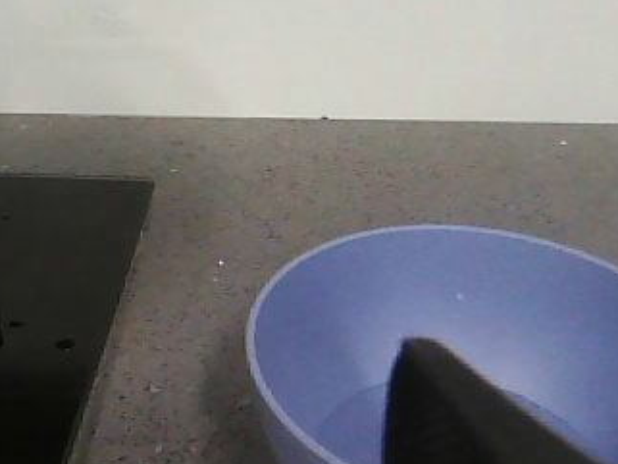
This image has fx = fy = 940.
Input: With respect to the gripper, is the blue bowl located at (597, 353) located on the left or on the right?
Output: right
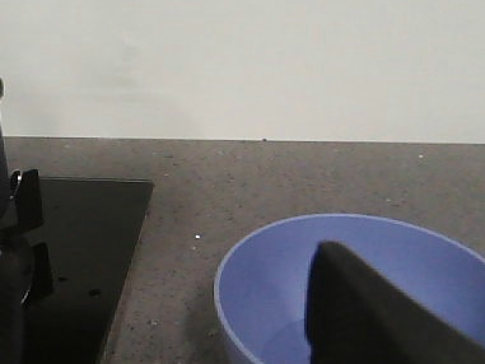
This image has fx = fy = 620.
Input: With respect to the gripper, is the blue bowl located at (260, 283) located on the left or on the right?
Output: right
